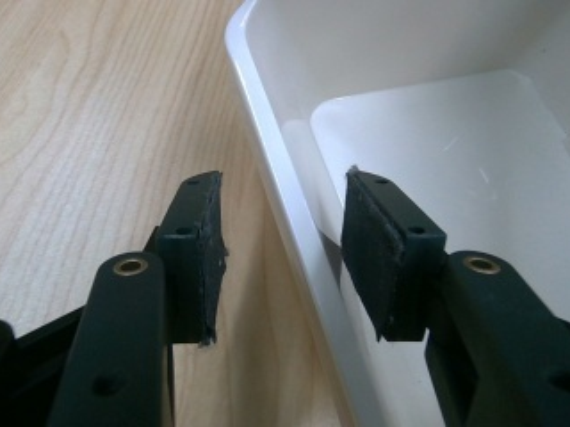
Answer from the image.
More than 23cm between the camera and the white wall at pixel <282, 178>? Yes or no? No.
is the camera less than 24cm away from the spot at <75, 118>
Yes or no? Yes.
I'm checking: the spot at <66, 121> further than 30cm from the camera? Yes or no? No.
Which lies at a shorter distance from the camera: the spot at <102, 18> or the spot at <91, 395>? The spot at <91, 395>.
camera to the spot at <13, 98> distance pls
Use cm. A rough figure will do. About 15cm.
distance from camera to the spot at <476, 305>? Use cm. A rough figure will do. About 7cm.
